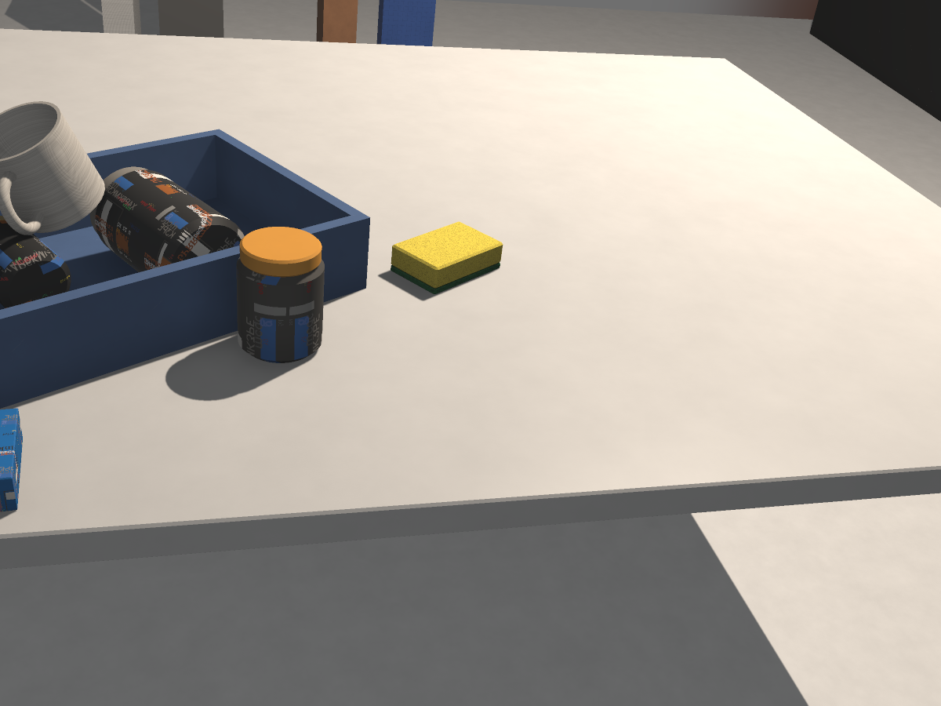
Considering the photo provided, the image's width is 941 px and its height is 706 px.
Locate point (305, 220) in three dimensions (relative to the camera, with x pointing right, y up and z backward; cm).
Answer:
(-16.3, 13.1, -100.7)

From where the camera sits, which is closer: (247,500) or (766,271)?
(247,500)

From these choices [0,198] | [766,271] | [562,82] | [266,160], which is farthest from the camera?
[562,82]

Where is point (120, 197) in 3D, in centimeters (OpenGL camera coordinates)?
(-31.6, 14.1, -92.1)

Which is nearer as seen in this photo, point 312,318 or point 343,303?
point 312,318

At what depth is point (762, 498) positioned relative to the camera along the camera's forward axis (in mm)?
804

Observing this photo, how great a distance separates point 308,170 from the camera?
1221 millimetres

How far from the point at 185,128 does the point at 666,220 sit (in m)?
0.615

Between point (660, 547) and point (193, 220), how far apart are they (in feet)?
4.074

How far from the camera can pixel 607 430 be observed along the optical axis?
82.9 centimetres

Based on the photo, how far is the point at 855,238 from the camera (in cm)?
122.0

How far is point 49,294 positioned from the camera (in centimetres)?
86.9

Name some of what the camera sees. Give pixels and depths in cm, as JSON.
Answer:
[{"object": "mug", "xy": [44, 171], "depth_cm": 86.1}]

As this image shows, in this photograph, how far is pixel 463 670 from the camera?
1.576 m

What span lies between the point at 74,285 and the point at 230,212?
21.3 centimetres

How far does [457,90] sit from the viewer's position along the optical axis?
5.068ft

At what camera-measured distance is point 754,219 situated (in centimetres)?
123.9

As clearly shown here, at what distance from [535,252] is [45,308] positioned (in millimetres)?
517
